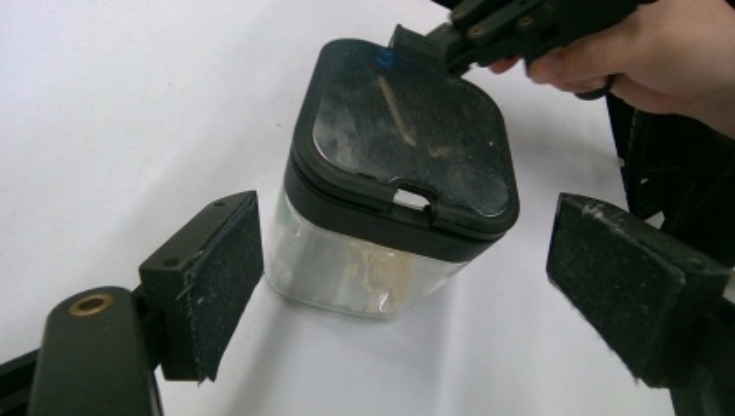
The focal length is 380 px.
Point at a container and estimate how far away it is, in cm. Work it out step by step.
Pixel: (432, 151)
Opposite edges: (289, 160), (516, 217)
Size in the image = sqrt((516 - 289)^2 + (217 - 160)^2) = 234 px
Physical size: about 7.6 cm
Depth = focal length * physical size / size in the image = 380 * 7.6 / 234 = 12.3 cm
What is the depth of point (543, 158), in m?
0.292
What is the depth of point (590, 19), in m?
0.169
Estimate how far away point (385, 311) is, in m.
0.171
